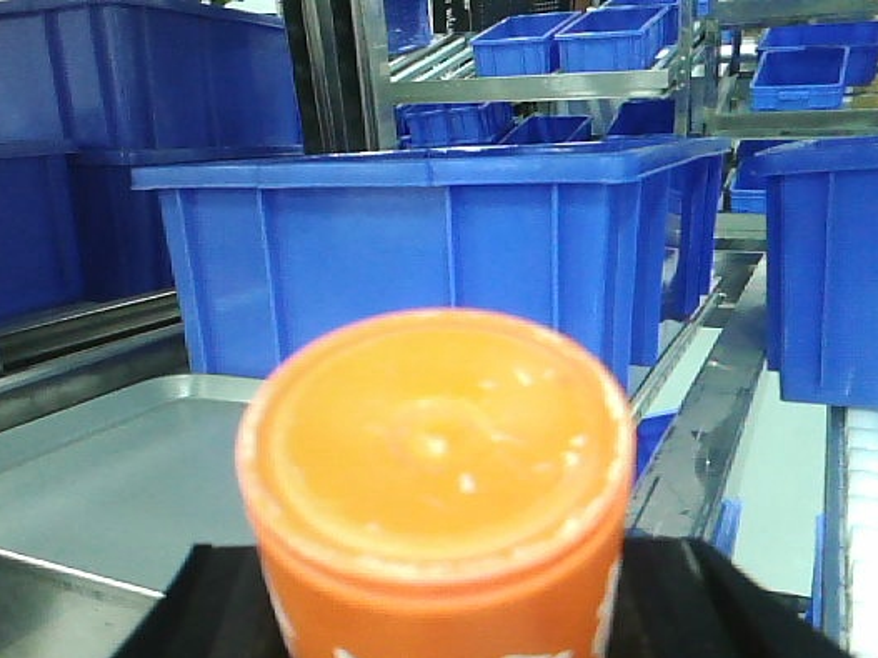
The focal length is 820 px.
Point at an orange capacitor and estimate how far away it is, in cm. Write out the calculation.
Position in the image: (434, 448)
Opposite edges: (259, 554), (620, 554)
Span in the image = 620 - 259 = 361 px
Physical span ~ 3.9 cm
Depth = focal length * physical span / span in the image = 820 * 3.9 / 361 = 8.9 cm
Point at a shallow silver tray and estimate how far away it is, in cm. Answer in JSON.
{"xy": [72, 482], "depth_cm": 47.7}
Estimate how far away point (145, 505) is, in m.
0.44
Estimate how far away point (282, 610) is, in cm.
9.2
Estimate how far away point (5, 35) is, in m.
0.85
